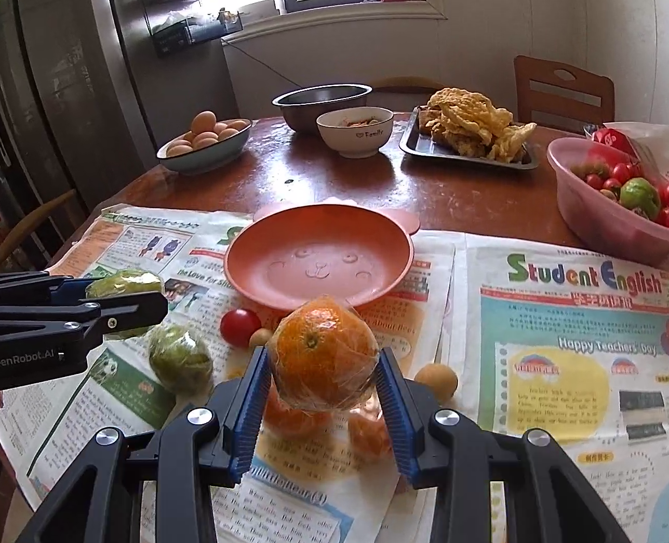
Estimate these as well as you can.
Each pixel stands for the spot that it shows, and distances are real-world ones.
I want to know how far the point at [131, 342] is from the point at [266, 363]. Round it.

20 centimeters

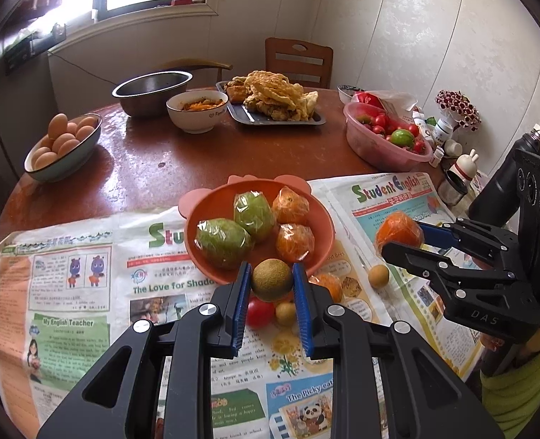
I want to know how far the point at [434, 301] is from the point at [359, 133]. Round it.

30 centimeters

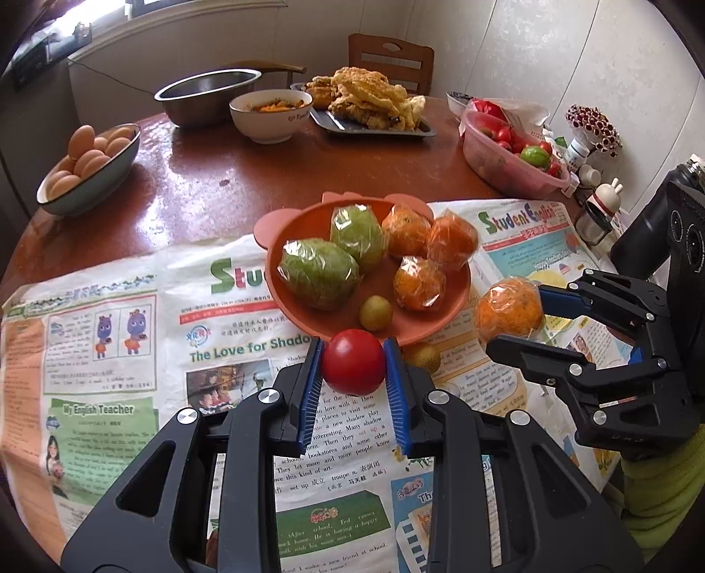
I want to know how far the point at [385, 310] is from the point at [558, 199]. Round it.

46 centimeters

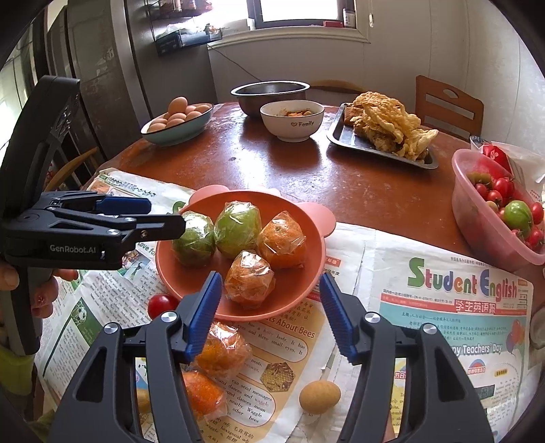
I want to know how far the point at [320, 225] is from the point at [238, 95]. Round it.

36 centimeters

